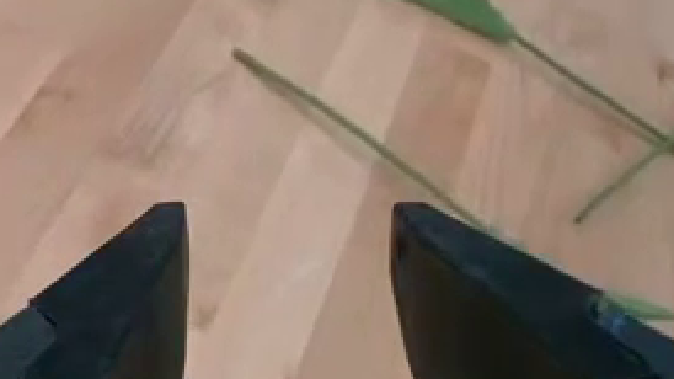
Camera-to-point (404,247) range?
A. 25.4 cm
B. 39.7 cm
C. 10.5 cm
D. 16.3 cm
C
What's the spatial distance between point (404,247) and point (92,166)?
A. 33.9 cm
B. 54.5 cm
A
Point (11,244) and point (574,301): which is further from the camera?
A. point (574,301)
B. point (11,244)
B
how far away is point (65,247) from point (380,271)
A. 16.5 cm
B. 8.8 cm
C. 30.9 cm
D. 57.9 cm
A
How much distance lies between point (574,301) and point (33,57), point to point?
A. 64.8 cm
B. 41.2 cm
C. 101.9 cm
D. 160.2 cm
B
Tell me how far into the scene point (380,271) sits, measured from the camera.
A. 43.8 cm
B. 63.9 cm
A
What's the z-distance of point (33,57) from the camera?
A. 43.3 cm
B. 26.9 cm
A
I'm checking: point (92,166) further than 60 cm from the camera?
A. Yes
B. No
B
